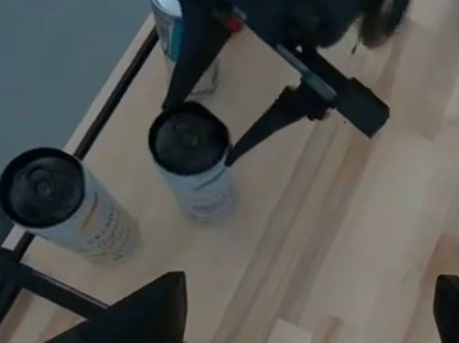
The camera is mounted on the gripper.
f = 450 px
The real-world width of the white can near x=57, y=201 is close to 5.4 centimetres.
